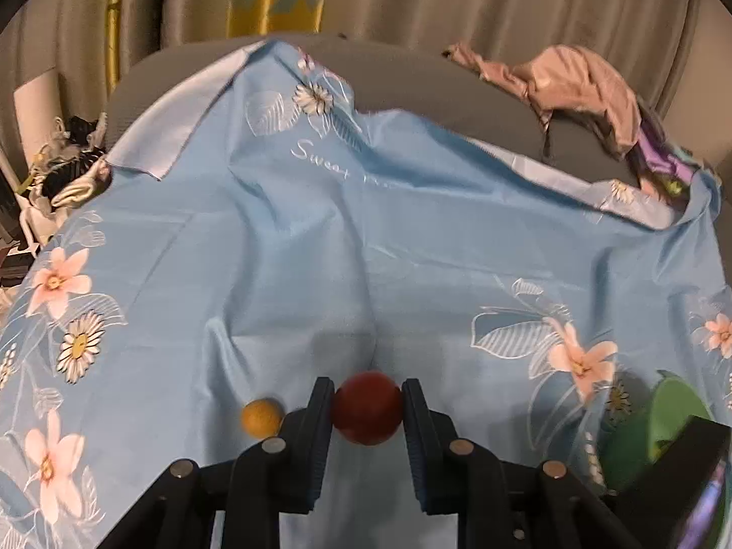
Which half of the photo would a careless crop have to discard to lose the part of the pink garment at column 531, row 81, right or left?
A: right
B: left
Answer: A
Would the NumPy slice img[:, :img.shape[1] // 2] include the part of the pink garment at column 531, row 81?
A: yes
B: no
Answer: B
